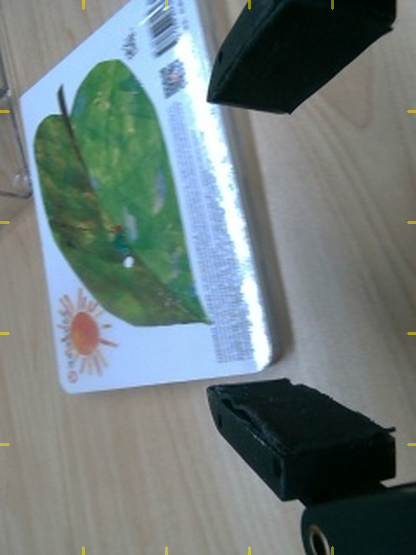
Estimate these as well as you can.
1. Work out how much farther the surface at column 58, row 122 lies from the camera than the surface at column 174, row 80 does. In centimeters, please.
3.9 centimetres.
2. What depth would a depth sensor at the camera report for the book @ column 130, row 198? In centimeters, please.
18.1 centimetres.
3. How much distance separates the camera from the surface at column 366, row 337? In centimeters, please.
13.5 centimetres.
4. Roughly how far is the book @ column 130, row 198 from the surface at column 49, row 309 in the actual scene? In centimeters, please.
9.8 centimetres.
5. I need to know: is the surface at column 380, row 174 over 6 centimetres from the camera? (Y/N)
Y.
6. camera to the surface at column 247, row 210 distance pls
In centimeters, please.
15.6 centimetres.
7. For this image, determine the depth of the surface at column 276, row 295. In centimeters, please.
15.4 centimetres.
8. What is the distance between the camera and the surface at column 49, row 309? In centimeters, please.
23.1 centimetres.
